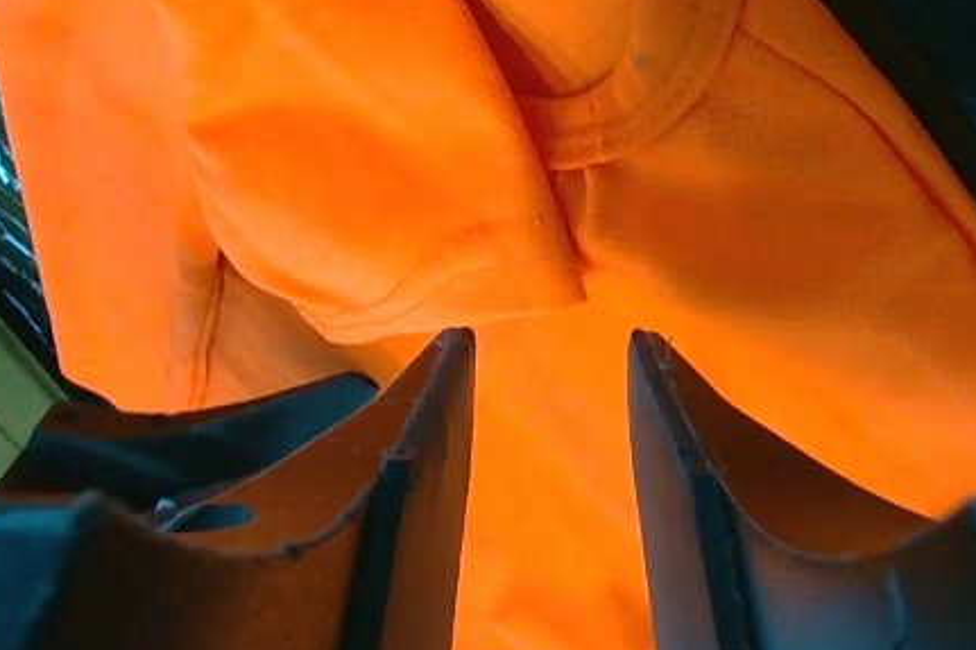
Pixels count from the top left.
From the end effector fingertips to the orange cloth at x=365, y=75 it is 73 millimetres.
